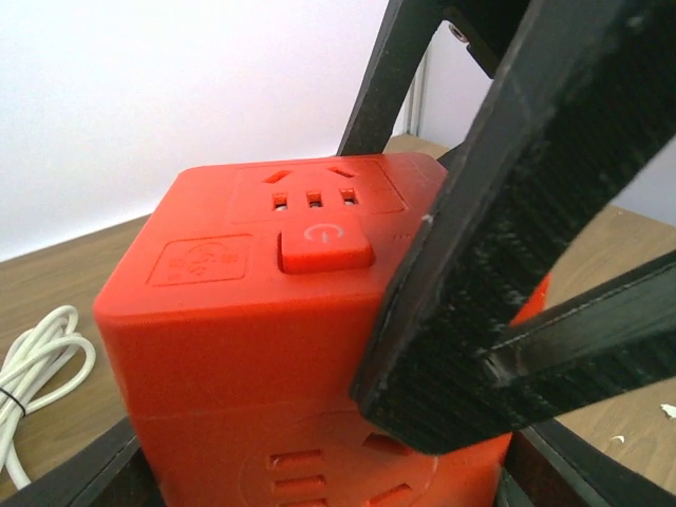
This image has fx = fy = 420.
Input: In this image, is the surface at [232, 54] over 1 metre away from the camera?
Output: No
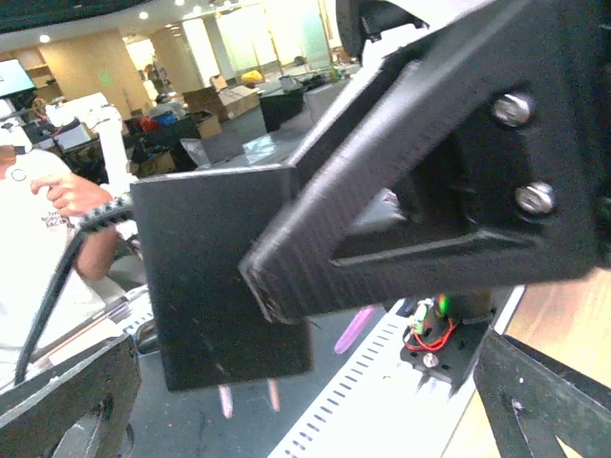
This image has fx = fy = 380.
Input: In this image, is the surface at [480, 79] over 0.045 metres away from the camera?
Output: Yes
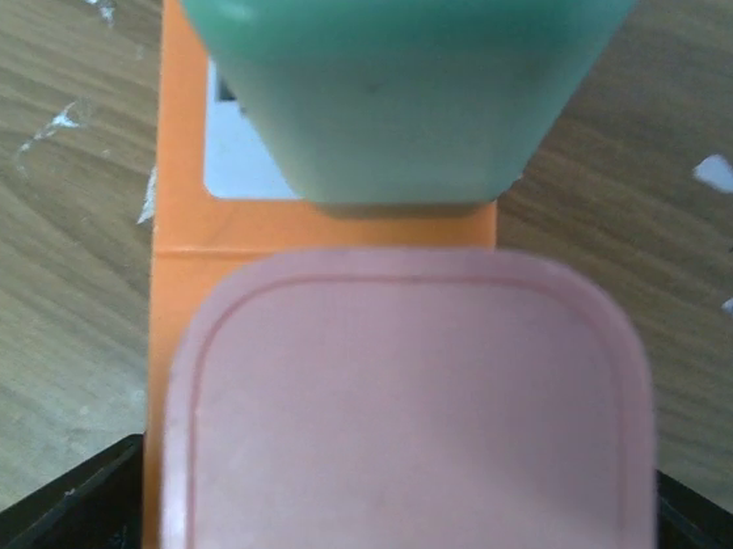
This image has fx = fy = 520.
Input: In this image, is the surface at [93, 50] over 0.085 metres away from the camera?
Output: Yes
